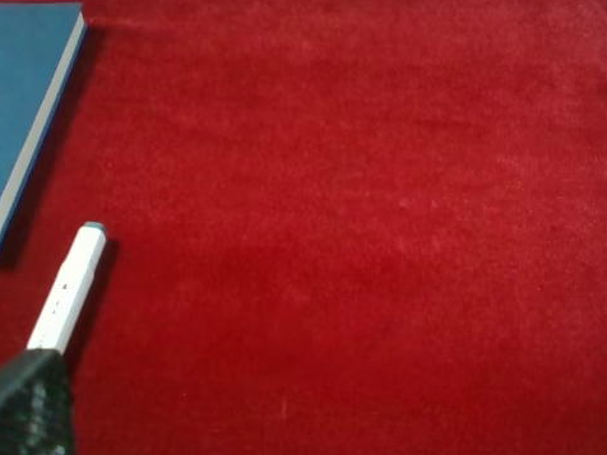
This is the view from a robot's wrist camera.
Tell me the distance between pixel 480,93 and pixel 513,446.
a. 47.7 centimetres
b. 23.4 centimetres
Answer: b
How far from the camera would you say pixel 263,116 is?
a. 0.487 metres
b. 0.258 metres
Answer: a
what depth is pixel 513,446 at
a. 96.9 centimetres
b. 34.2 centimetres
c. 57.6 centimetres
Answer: b
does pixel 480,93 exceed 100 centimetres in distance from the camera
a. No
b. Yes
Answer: a
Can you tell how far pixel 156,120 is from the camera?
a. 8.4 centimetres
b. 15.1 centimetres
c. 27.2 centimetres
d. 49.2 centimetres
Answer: d
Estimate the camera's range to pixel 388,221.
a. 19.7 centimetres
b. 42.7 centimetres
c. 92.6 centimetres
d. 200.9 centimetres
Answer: b
